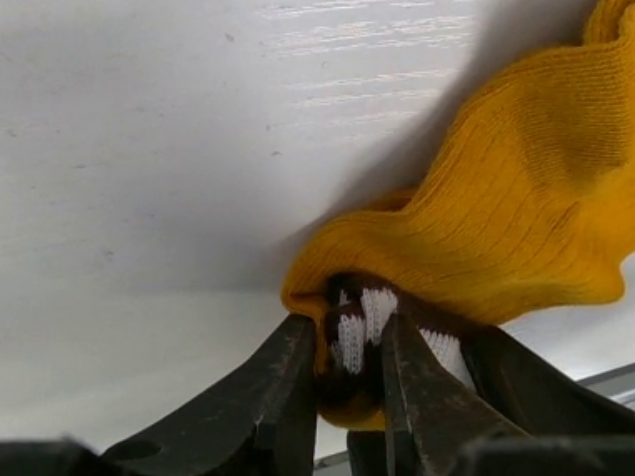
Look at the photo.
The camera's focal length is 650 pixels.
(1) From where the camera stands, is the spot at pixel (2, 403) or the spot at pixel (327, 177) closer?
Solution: spot at pixel (327, 177)
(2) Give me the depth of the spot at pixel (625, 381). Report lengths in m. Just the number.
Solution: 0.284
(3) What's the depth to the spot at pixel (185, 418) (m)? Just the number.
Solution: 0.085
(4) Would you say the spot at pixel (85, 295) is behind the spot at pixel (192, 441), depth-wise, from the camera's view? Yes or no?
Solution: yes
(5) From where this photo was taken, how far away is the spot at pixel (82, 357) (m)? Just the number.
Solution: 0.151
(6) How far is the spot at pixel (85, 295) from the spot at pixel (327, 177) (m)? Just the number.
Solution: 0.054
